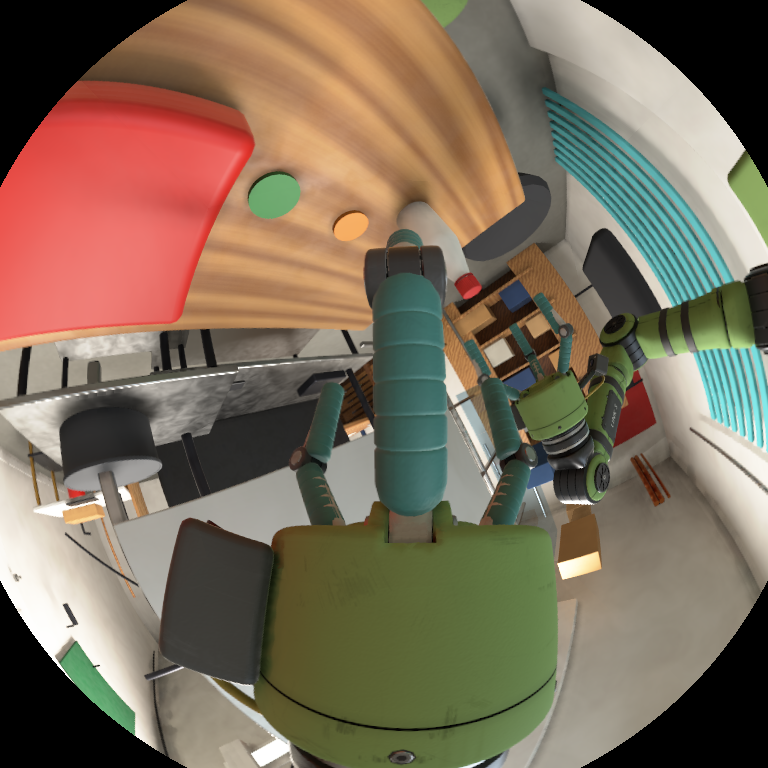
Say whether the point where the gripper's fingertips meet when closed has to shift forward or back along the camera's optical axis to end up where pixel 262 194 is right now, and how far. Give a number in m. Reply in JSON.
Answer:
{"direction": "forward", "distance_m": 0.040}

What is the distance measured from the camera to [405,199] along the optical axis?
0.862ft

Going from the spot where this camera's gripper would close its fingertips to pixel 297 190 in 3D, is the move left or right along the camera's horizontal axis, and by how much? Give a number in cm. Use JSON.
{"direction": "left", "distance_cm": 9.4}

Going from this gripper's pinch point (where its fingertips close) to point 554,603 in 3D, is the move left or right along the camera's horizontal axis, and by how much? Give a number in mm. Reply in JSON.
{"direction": "right", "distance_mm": 23}

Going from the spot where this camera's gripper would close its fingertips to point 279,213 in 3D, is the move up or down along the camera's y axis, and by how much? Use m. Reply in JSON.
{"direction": "up", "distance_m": 0.149}

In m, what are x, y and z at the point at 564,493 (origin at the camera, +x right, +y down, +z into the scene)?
(0.222, 0.135, 0.247)

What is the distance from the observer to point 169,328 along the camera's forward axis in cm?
25.4

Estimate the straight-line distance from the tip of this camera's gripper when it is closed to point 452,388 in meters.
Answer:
3.43

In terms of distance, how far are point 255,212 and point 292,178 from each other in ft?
0.15

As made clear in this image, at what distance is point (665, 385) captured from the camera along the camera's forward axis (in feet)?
4.72

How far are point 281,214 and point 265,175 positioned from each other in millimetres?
48

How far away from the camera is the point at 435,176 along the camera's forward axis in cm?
23.9

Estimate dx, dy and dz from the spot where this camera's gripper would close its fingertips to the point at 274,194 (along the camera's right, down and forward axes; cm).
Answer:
(-11.3, -15.6, 4.6)

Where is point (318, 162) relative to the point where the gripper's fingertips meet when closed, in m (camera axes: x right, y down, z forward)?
(-0.074, -0.186, 0.040)

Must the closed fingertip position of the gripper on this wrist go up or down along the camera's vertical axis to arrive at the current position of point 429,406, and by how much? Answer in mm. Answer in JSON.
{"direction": "down", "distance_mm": 20}

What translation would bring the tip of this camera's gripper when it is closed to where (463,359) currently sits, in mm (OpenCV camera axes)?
(865, -255, 2645)

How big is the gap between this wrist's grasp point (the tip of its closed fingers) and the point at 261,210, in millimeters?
202

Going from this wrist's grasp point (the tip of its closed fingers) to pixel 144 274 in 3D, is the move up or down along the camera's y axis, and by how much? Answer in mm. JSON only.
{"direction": "up", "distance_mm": 52}

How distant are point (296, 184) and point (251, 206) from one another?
0.05 metres

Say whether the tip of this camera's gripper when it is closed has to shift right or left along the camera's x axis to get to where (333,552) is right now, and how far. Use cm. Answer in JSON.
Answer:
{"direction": "left", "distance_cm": 2.2}
